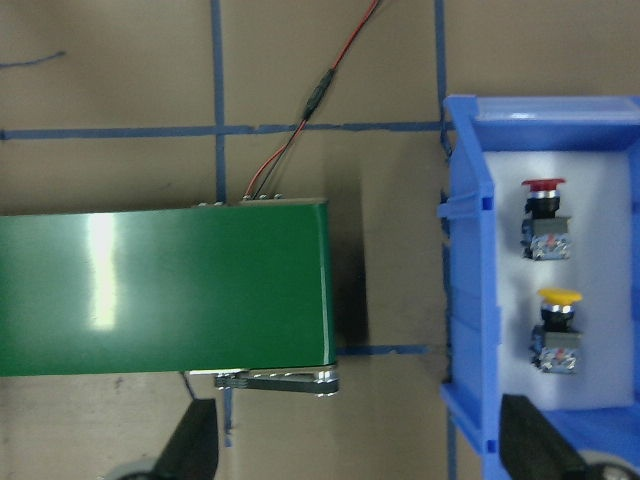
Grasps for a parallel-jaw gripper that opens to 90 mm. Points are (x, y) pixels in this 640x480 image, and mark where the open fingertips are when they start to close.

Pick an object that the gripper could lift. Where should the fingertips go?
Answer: [[519, 330], [577, 327]]

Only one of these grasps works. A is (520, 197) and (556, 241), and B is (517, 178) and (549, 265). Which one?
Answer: B

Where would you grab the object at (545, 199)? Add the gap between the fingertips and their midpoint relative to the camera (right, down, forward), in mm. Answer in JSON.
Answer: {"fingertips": [[512, 182], [557, 261]], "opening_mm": 90, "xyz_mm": [208, -19, 451]}

